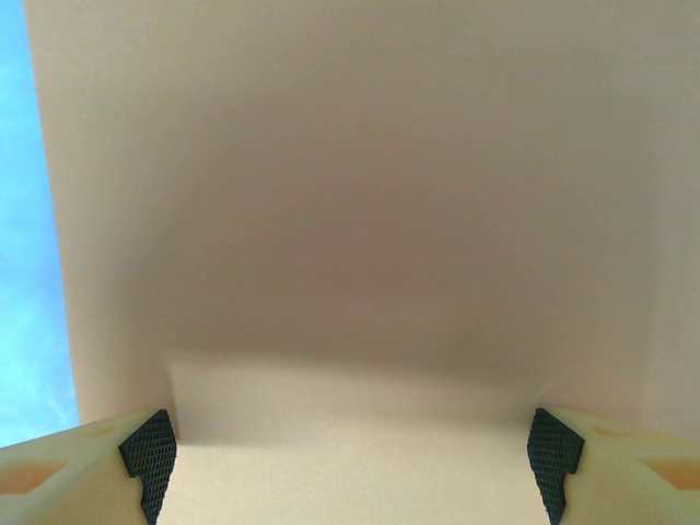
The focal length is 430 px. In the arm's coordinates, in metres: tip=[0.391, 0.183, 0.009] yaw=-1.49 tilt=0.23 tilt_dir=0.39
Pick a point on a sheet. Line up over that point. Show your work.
Sheet: at (350, 197)
Where the gripper would land: (353, 426)
Offset right in the image: about -0.001 m
Offset up in the image: about 0.050 m
Image right, in the arm's axes = (cos(yaw), sin(yaw)) = (cos(-1.49), sin(-1.49)) = (0.081, -0.997)
Image up, in the arm's axes = (-sin(yaw), cos(yaw)) = (0.997, 0.081)
Move = offset right * image right + offset up * image up = -0.001 * (0.081, -0.997) + 0.050 * (0.997, 0.081) = (0.050, 0.005) m
New position = tip + move = (0.391, 0.183) + (0.050, 0.005) = (0.441, 0.188) m
Length of the move = sqrt(0.050^2 + 0.005^2) = 0.050 m
Lined up to begin with (within 0.02 m)? 0.050 >= 0.02, so no
